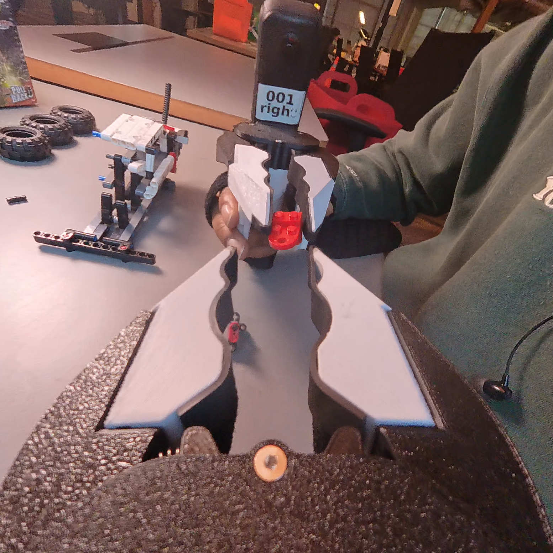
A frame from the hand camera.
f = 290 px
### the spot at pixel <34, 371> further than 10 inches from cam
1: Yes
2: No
2

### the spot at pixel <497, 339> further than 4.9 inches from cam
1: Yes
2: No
1

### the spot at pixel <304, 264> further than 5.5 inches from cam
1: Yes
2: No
1

